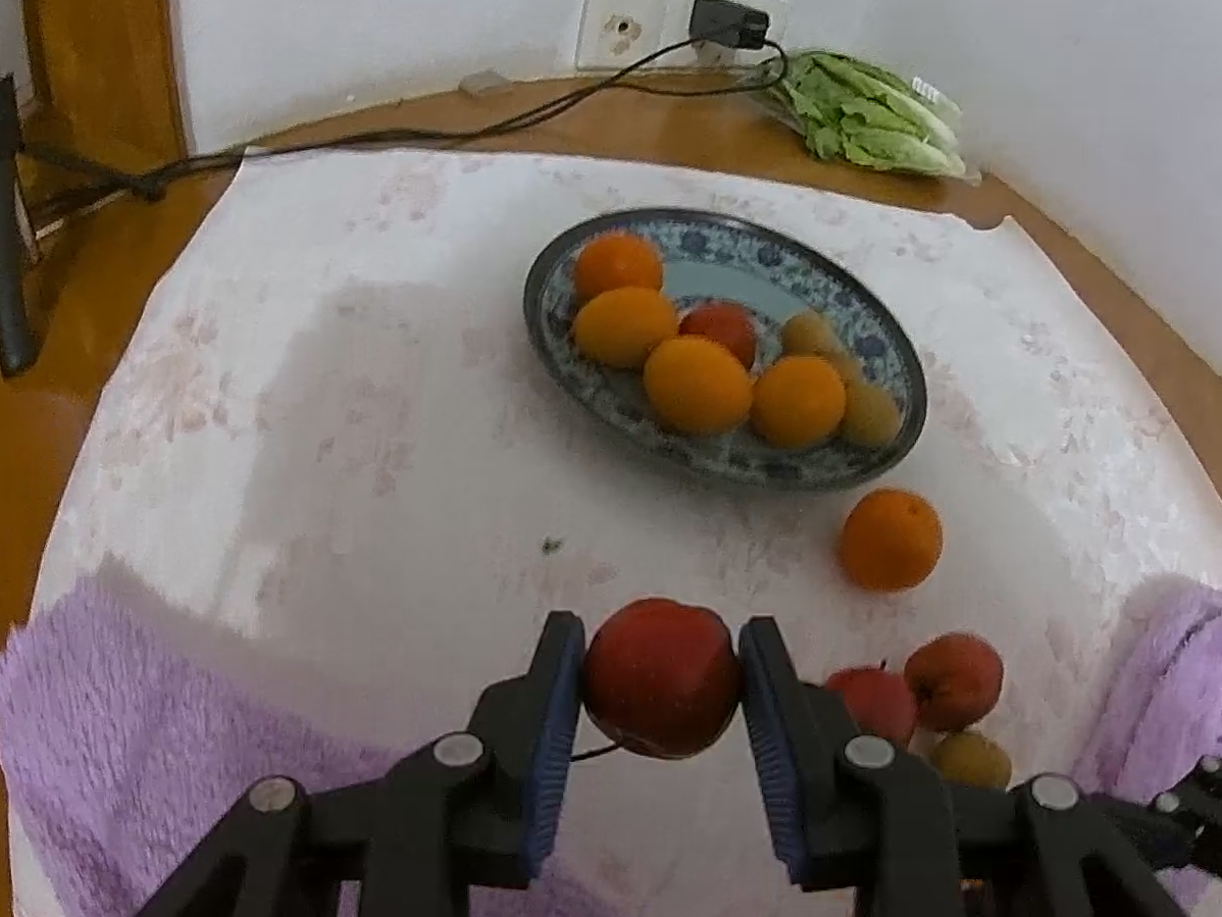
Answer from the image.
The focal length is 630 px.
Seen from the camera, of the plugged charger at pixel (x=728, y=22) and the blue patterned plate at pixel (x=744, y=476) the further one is the plugged charger.
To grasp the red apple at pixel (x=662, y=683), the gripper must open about 29 mm.
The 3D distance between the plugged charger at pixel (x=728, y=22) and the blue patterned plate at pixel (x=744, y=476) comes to 478 mm.
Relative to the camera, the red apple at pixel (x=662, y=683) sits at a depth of 103 mm.
